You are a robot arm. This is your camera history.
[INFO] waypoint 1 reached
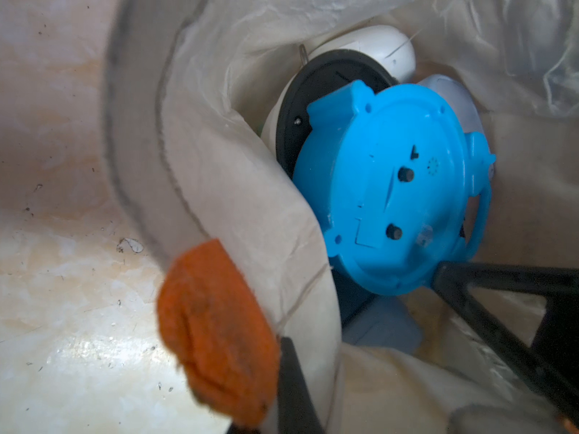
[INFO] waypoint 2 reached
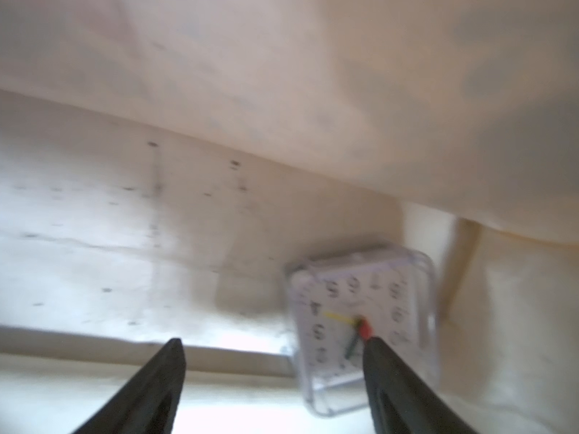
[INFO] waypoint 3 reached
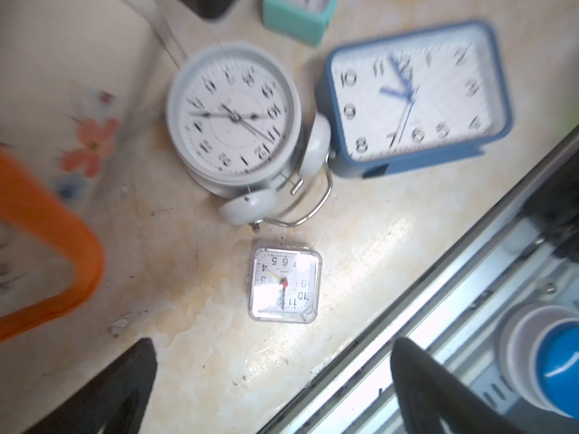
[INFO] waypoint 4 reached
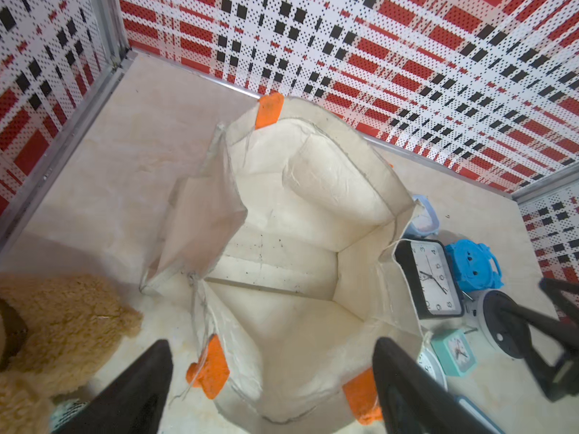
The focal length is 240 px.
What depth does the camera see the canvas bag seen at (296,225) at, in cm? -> 43.8 centimetres
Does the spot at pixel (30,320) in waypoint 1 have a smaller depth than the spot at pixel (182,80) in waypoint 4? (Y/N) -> Y
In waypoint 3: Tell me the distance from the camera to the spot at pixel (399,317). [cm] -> 23.9 centimetres
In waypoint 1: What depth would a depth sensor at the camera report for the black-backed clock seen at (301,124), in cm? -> 14.6 centimetres
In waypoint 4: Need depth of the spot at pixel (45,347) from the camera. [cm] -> 21.0 centimetres
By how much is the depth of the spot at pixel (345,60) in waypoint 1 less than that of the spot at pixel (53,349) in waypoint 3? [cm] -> 6.2 centimetres
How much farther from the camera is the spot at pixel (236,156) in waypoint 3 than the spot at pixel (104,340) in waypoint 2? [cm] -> 8.1 centimetres
